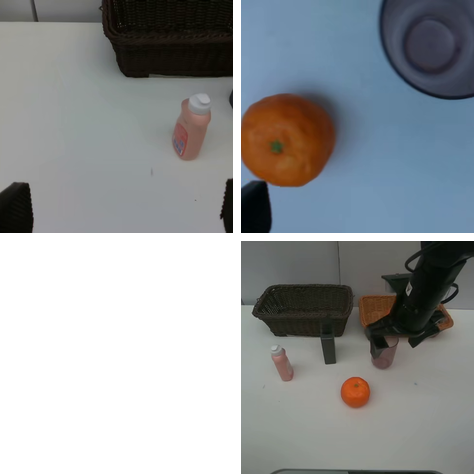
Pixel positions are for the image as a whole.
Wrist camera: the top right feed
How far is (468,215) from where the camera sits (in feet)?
0.840

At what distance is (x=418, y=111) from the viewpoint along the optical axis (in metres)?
0.247

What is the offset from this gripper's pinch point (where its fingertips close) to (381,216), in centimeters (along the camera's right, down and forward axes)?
(1.1, 5.9, 14.6)

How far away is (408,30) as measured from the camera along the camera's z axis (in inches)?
9.33

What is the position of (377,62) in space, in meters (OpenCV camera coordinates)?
(0.016, -0.045, 0.244)

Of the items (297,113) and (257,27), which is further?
(257,27)

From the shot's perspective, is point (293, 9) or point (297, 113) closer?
point (297, 113)

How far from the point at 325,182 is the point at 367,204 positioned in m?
0.043

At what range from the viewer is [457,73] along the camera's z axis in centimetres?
23.9

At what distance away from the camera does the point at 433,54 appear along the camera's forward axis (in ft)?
0.781

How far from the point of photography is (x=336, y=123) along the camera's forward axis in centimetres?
25.6

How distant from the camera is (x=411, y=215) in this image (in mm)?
262

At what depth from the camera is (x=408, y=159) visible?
0.254m

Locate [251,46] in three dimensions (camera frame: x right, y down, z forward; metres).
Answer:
(-0.088, -0.059, 0.254)

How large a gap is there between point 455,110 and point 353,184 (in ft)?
0.362

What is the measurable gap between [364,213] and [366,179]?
0.032 metres

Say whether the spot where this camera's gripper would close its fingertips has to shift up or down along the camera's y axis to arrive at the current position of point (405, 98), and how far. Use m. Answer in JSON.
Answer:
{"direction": "up", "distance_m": 0.047}

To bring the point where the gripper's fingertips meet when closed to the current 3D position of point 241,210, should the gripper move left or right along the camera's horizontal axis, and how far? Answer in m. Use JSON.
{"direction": "left", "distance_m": 0.049}

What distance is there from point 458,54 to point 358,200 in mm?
153

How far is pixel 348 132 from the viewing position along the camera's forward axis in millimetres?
257

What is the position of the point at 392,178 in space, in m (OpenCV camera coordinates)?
(0.031, 0.055, 0.258)

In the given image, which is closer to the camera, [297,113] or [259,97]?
[297,113]

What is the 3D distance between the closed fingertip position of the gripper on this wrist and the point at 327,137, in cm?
11.5

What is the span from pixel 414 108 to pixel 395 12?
0.079 meters

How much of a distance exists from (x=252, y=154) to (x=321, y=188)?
0.251 ft
